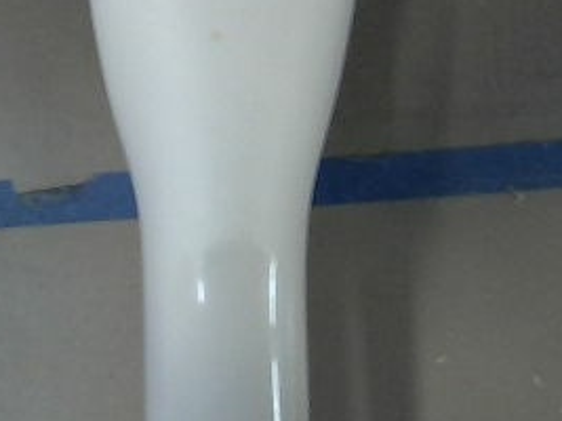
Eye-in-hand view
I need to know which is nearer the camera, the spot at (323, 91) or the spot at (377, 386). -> spot at (323, 91)
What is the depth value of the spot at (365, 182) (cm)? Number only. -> 20.0
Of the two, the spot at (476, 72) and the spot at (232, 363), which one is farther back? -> spot at (476, 72)
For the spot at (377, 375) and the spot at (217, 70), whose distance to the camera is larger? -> spot at (377, 375)
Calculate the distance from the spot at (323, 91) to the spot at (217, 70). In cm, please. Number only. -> 1.6
